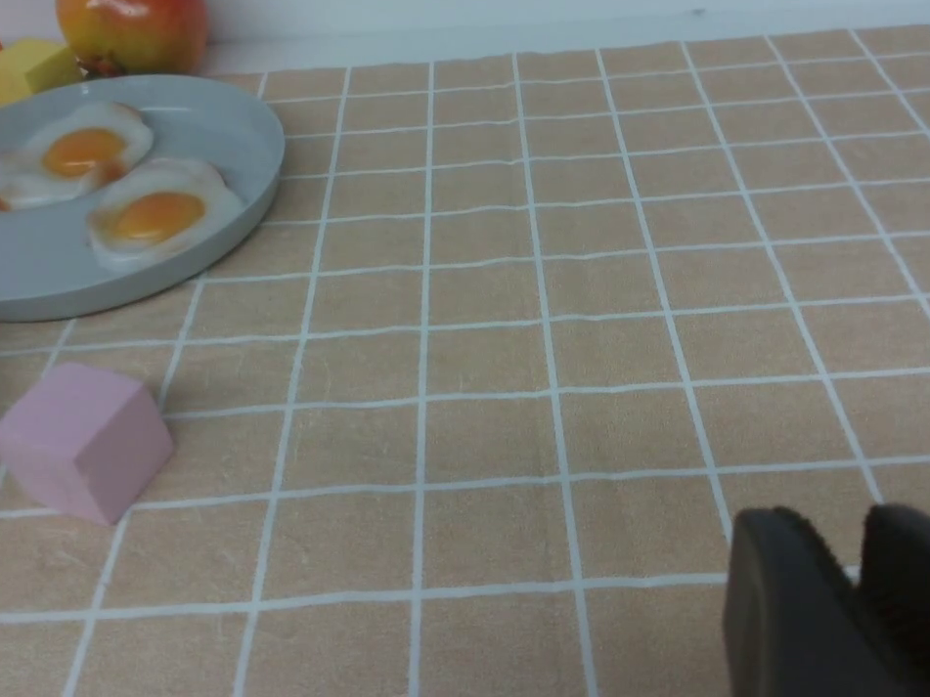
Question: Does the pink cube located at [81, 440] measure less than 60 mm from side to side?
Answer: yes

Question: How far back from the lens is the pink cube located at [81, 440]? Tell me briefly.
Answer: Looking through the camera, the pink cube located at [81, 440] is about 27 cm away.

